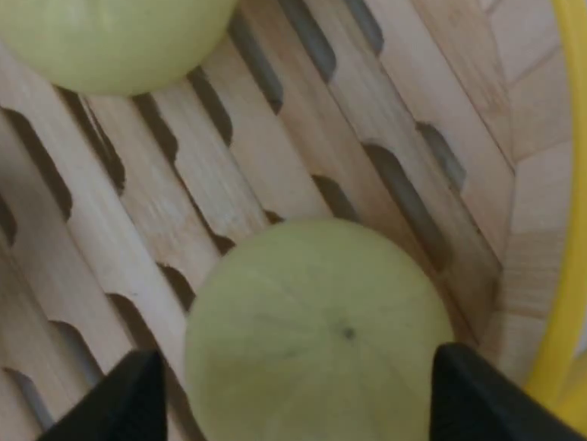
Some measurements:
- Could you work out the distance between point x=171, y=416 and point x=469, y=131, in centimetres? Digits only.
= 9.4
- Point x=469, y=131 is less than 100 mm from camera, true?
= no
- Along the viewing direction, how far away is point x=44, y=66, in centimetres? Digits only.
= 13.8
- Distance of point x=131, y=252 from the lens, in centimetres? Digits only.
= 15.8
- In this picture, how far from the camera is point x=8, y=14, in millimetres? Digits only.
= 136
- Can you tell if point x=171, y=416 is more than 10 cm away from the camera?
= yes
